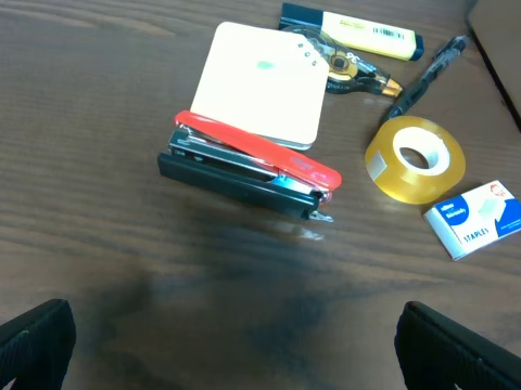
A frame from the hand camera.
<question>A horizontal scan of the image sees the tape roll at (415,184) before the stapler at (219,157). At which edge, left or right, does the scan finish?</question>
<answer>left</answer>
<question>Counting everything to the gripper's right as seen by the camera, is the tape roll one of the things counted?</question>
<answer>yes</answer>
